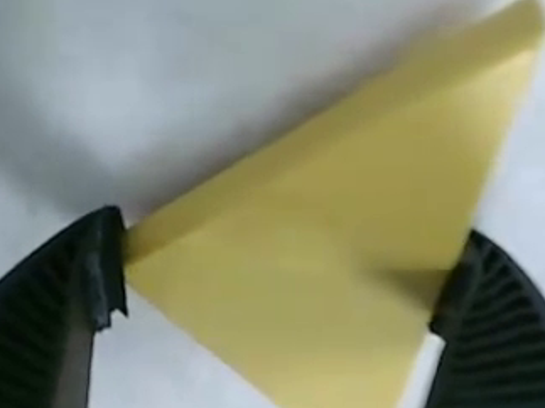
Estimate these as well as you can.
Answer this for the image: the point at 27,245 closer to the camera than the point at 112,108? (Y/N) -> N
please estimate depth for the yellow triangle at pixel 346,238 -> 12.2 cm
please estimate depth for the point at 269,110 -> 11.7 cm
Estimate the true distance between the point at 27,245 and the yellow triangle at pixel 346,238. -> 5.9 cm
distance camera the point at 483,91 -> 10.5 cm
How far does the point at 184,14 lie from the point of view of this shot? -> 10.5 cm
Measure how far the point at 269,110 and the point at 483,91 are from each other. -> 3.1 cm
